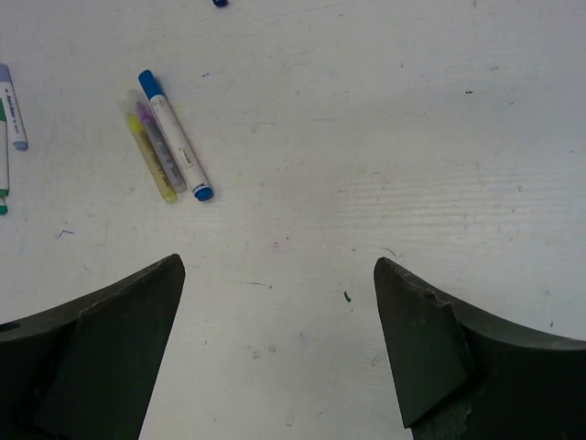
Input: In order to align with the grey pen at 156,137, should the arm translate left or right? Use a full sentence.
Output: Horizontally, the grey pen at 156,137 is offset from the gripper to the left.
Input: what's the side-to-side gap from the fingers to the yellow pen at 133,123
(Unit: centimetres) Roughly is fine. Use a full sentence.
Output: Compared with the fingertips, the yellow pen at 133,123 sits off to the side by 15 cm left.
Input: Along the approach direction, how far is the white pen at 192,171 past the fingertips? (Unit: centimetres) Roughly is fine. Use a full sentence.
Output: In the pointing direction, the distance still to close between the jaws and the white pen at 192,171 is 15 cm.
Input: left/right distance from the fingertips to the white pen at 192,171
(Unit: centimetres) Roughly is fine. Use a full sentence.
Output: The side-to-side move that centers the gripper on the white pen at 192,171 is 8 cm left.
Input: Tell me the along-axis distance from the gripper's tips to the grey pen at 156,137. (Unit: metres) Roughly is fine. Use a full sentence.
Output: The approach-axis offset between the TCP and the grey pen at 156,137 is 0.19 m.
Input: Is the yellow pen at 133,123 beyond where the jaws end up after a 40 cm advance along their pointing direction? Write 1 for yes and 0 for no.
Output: 0
